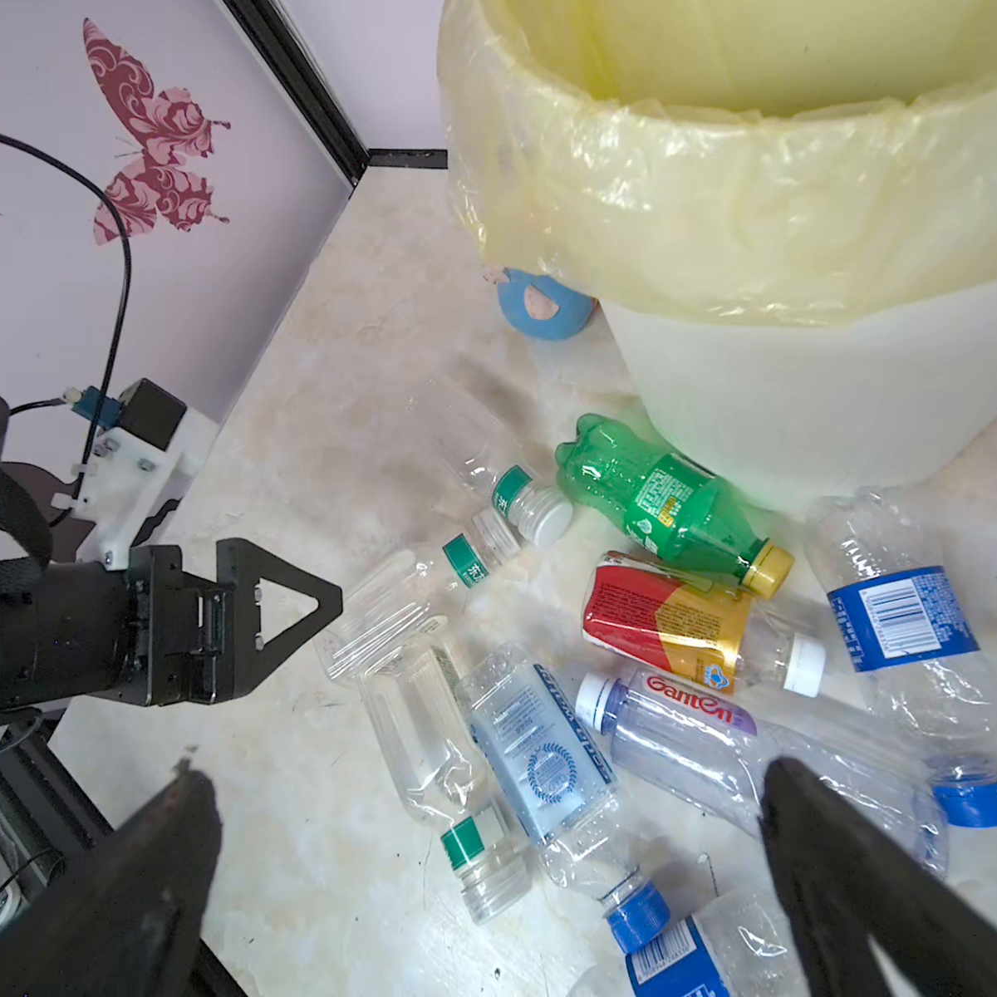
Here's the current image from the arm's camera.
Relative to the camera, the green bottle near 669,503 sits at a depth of 346 mm.
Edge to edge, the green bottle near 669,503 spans 58 mm.
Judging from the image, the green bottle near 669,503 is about 160 mm long.
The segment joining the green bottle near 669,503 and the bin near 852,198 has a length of 232 mm.
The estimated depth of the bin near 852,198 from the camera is 128 mm.
